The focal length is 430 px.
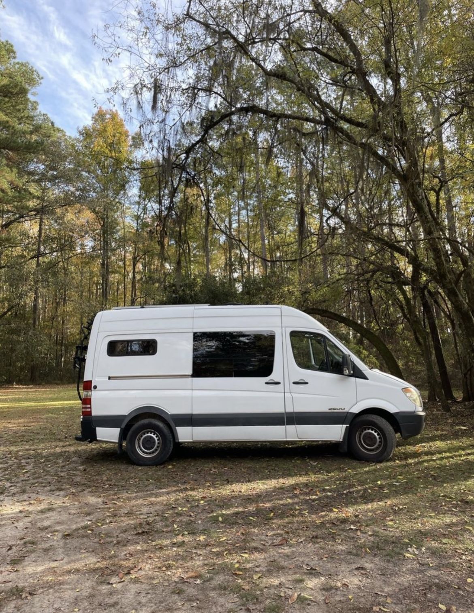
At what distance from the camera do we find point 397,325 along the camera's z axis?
15.0 m

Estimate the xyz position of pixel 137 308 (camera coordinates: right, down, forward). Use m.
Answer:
(-1.60, 0.03, 6.96)

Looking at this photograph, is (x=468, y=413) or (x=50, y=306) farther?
(x=50, y=306)

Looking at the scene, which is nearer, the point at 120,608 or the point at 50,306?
the point at 120,608

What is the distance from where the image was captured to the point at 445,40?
7176mm

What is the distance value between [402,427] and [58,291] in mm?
24204

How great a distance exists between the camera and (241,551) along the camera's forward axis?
358 cm

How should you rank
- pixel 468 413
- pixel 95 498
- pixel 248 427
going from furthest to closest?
1. pixel 468 413
2. pixel 248 427
3. pixel 95 498

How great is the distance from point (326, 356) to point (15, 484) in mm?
4690

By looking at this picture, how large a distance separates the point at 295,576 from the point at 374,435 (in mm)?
3597

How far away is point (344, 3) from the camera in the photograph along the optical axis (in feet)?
23.2

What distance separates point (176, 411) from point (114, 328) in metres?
1.62

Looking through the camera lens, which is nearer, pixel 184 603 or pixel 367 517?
pixel 184 603

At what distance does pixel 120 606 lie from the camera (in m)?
2.79

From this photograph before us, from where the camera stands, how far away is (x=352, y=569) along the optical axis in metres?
3.24

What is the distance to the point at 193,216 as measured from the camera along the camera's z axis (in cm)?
740

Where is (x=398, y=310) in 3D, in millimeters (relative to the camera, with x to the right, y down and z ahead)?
(5260, 119, 14078)

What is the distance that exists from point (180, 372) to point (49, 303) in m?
31.2

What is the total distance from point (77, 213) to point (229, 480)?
24117mm

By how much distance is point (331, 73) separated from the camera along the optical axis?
26.0 feet

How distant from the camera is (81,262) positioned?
33.3 metres

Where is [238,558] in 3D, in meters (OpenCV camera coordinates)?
(0.01, 2.02, 3.46)

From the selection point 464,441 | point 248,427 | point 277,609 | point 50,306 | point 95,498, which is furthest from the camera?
point 50,306
